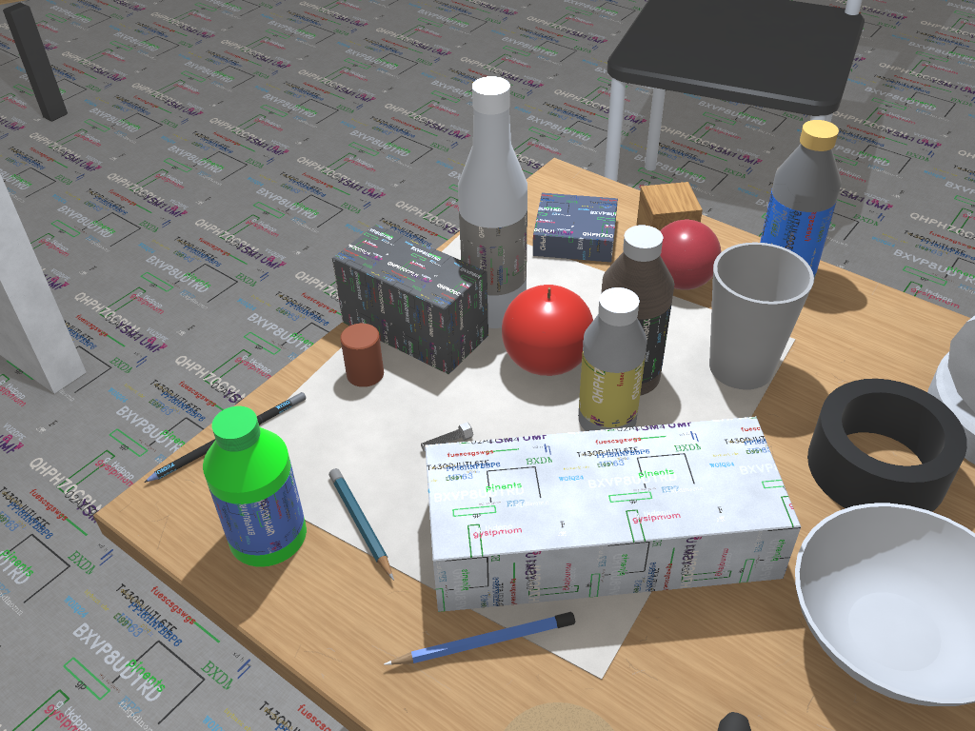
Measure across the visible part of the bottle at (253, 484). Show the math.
Actual size: about 5.7 cm
Opposite edges: (212, 499), (292, 472)
Size in pixels = sqrt((292 - 212)^2 + (499 - 472)^2) = 84 px
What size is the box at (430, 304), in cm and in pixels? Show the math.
Actual size: about 15.4 cm
Opposite edges: (332, 258), (488, 332)
Size in pixels = sqrt((488 - 332)^2 + (332 - 258)^2) = 173 px
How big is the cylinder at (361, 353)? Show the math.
Actual size: about 5.5 cm
Opposite edges: (357, 323), (367, 385)
Size in pixels = sqrt((367 - 357)^2 + (385 - 323)^2) = 63 px
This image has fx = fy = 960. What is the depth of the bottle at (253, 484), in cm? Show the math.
Distance = focal length * actual size / size in pixels = 960 * 5.7 / 84 = 65.1 cm
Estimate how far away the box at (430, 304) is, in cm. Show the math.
Distance = focal length * actual size / size in pixels = 960 * 15.4 / 173 = 85.5 cm
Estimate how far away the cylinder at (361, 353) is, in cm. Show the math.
Distance = focal length * actual size / size in pixels = 960 * 5.5 / 63 = 83.8 cm
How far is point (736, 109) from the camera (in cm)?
261.3
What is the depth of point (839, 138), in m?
2.500
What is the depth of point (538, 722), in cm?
62.4
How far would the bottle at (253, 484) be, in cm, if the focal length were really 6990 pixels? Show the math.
Distance = focal length * actual size / size in pixels = 6990 * 5.7 / 84 = 474.3 cm
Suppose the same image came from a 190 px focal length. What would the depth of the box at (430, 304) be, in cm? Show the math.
Distance = focal length * actual size / size in pixels = 190 * 15.4 / 173 = 16.9 cm
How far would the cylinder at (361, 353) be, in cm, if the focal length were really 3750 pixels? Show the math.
Distance = focal length * actual size / size in pixels = 3750 * 5.5 / 63 = 327.4 cm
